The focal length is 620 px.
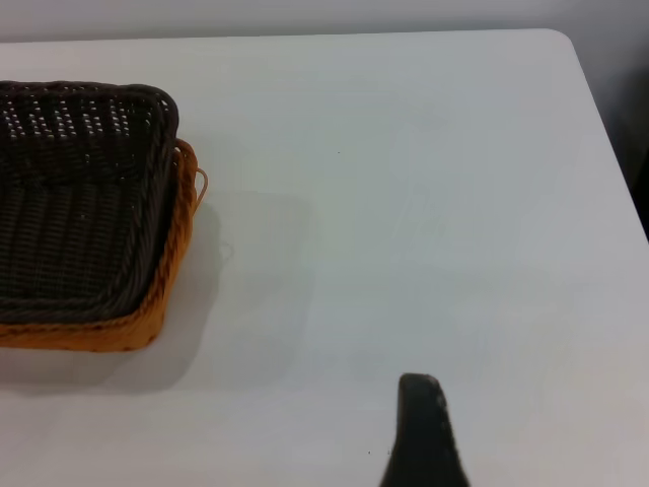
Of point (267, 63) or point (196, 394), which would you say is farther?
point (267, 63)

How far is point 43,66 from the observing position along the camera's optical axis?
2.322 feet

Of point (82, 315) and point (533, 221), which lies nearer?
point (82, 315)

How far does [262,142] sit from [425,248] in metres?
0.205

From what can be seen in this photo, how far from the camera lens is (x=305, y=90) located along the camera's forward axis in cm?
68.1

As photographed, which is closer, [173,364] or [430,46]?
[173,364]

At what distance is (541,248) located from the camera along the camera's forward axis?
1.854 feet

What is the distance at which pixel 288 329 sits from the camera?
52.3 cm

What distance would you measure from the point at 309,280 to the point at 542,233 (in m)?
0.220

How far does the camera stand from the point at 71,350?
50.7cm

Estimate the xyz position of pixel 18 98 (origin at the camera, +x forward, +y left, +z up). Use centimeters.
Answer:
(53.5, 25.8, 12.9)

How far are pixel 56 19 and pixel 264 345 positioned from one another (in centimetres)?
50.3

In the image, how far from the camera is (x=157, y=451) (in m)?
0.470

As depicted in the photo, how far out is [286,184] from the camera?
0.609 meters

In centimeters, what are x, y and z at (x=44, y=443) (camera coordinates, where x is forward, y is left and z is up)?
(47.4, 20.9, -14.9)

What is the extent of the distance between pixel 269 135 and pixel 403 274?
212 millimetres

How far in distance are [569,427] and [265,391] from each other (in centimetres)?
23.6

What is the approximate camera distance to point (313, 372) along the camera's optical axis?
50.2 centimetres

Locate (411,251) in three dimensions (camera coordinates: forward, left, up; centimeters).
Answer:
(56.5, -8.4, -0.2)

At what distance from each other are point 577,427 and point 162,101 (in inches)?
16.55

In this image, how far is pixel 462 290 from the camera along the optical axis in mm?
542
